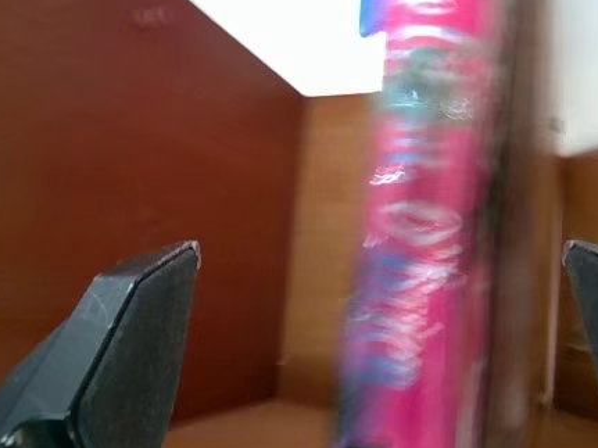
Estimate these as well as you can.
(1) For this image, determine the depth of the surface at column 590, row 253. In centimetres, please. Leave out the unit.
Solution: 9.6
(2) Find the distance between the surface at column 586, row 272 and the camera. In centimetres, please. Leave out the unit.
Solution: 9.7
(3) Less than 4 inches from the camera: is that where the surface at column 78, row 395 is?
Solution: yes
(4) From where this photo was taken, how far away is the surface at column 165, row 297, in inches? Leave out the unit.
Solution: 3.5
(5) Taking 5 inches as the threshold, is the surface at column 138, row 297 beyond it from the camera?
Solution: no
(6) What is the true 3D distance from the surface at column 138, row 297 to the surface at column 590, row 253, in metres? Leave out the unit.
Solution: 0.078
